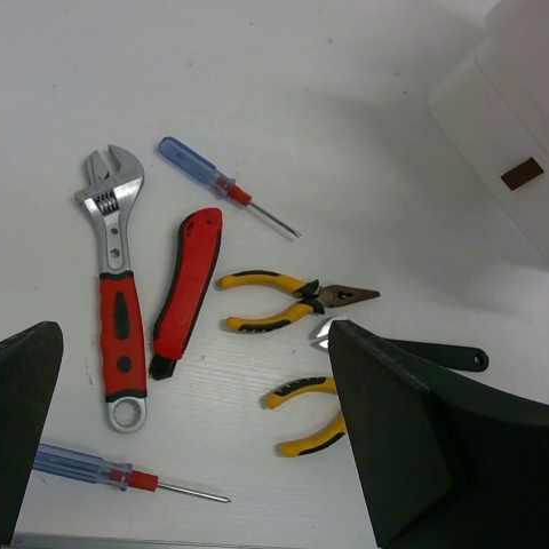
> Cropping away the lower part of the picture bit by bit, which of the blue-handled screwdriver seen at <110, 471> or the red-handled wrench seen at <116, 297> is the last to remain? Format: JSON
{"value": "the red-handled wrench"}
> With respect to the blue-handled screwdriver seen at <110, 471>, does a rightward slide of the gripper in the camera image move it toward it or away from it? Format: JSON
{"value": "away from it"}
> Is the claim 'the blue-handled screwdriver seen at <110, 471> is not on the left side of the photo' correct? Format: JSON
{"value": "no"}
